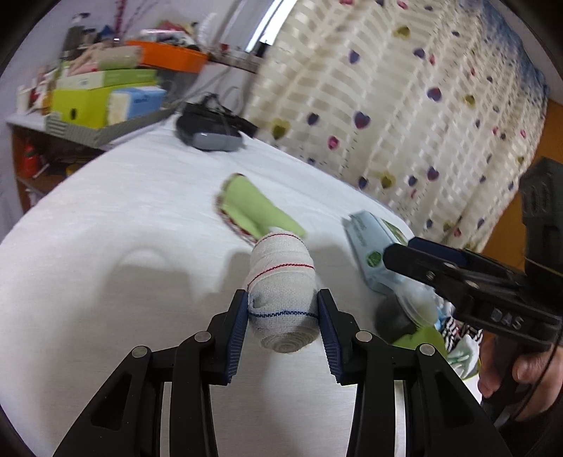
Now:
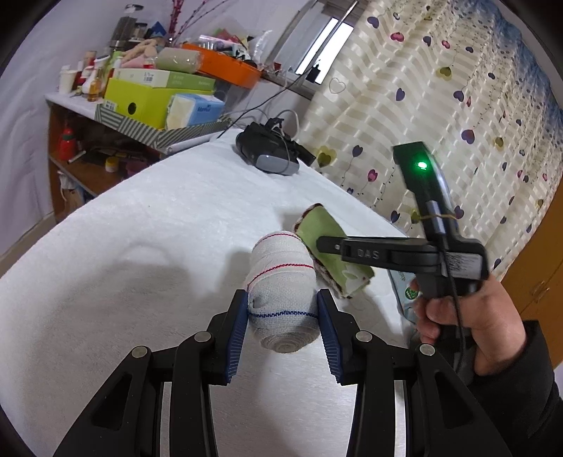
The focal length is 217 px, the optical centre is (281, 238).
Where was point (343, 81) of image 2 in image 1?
[289, 49]
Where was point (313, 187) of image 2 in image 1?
[260, 159]
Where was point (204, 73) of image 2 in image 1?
[148, 66]
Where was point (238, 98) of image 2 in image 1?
[187, 84]
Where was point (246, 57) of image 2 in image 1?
[189, 43]
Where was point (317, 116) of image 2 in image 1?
[265, 89]
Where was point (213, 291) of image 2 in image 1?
[122, 275]
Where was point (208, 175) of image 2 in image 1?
[140, 163]
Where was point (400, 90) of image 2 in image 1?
[354, 52]
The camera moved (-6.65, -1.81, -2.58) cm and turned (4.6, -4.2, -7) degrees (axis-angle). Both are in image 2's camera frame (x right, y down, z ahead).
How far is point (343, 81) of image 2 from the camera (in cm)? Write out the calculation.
In image 1: (289, 49)
Lens distortion: too large to triangulate
Depth by eye ≈ 49.0 cm
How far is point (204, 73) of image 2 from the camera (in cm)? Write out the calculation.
In image 1: (148, 66)
Lens distortion: too large to triangulate
Depth by eye ≈ 49.2 cm
